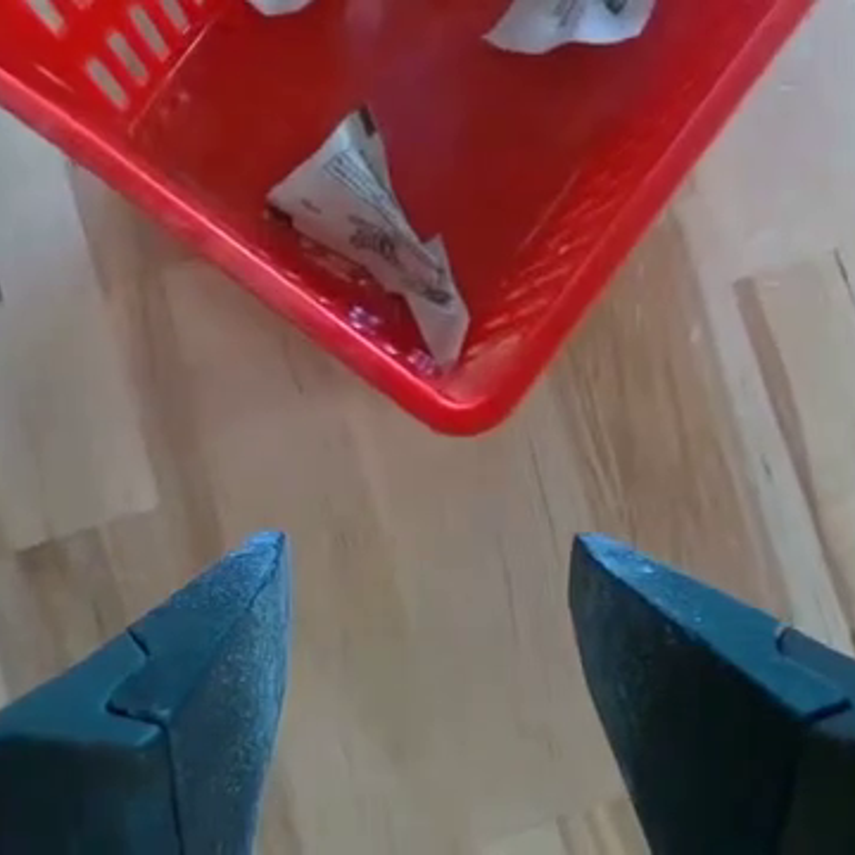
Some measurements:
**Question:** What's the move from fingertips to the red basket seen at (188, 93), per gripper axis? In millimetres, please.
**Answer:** 50 mm left / 66 mm up / 89 mm forward

